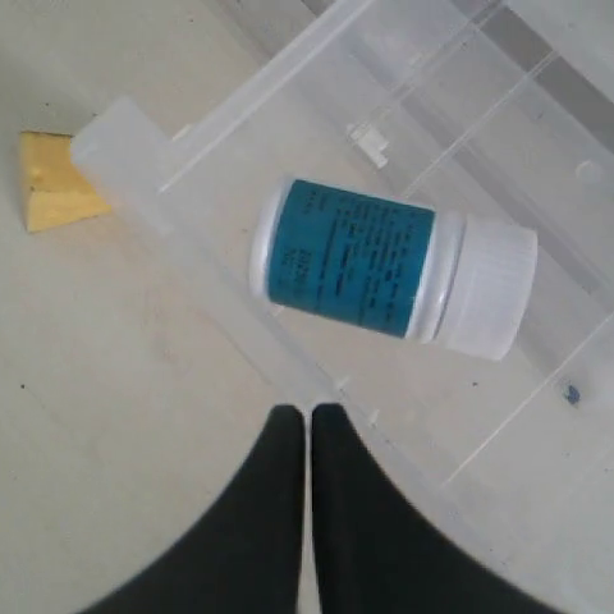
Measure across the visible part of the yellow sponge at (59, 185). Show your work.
Real size ≈ 5.0 cm
Endpoints: (45, 133), (70, 223)
Size in pixels = √((70 − 45)² + (223 − 133)²) = 93 px
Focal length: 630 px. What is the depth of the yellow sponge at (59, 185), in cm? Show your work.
Distance = focal length × real size / size in pixels = 630 × 5.0 / 93 = 33.9 cm
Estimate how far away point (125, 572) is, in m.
0.298
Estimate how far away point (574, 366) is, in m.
0.335
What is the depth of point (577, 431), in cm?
32.9
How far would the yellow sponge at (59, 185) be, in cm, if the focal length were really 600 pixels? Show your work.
Distance = focal length × real size / size in pixels = 600 × 5.0 / 93 = 32.3 cm
